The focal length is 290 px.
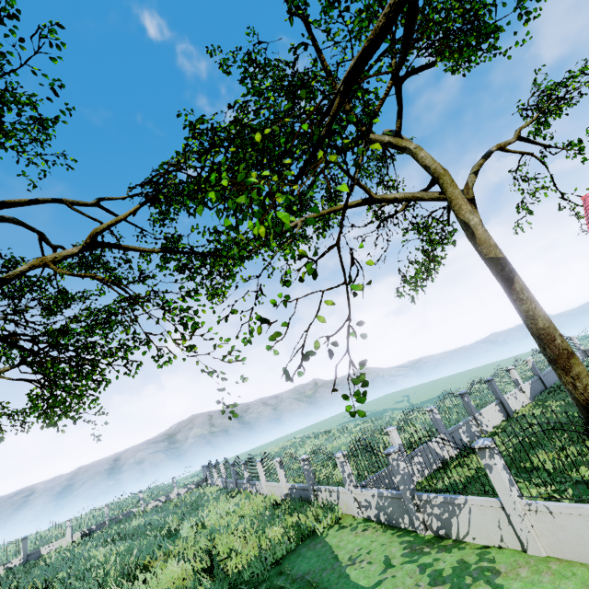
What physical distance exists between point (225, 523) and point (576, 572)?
16.2 meters

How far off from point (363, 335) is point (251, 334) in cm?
984

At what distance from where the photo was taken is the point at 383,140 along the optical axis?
17.8 metres

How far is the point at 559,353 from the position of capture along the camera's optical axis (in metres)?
12.4

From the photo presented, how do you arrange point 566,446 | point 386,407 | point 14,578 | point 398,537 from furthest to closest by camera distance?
1. point 386,407
2. point 14,578
3. point 566,446
4. point 398,537

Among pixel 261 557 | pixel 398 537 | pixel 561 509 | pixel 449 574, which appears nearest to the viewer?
pixel 561 509

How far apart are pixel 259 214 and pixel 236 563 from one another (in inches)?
530

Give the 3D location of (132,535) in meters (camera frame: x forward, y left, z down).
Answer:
(20.97, 11.50, 17.14)

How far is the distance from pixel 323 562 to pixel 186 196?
11865 millimetres

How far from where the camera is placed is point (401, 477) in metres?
9.41

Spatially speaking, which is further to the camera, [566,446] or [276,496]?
[276,496]

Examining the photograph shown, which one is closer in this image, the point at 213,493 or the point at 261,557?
the point at 261,557

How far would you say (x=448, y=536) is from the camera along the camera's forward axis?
8.35 m

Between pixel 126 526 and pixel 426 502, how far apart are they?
93.7 ft

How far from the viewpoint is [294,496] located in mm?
14945

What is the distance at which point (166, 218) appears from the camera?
22.3 m

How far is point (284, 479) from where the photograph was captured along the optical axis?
55.1 feet

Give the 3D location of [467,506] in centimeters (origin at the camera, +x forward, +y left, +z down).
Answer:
(782, -458, 563)

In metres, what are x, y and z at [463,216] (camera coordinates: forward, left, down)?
(14.64, -8.40, -3.87)

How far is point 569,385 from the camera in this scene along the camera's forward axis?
12289 mm

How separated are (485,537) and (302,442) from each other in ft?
116

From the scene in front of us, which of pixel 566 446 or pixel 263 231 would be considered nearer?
pixel 263 231

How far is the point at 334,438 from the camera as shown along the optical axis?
3341cm
